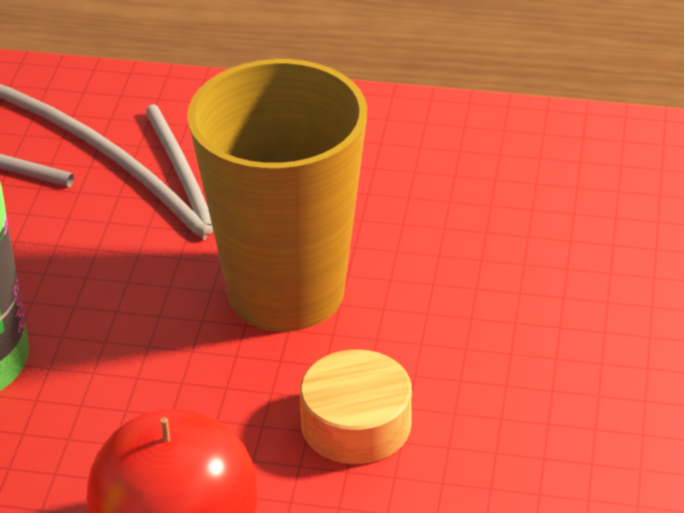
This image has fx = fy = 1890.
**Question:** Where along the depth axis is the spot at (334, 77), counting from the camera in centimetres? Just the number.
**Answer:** 76.8

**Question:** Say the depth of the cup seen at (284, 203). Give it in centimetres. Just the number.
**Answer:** 73.9

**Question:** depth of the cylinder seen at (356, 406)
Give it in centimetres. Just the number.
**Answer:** 73.3

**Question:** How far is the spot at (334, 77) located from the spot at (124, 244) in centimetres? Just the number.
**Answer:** 13.6

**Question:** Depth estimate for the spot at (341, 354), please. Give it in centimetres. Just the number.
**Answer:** 75.5

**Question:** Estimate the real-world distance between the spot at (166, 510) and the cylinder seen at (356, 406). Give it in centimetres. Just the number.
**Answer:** 10.3

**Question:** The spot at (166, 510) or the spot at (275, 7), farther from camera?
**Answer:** spot at (275, 7)

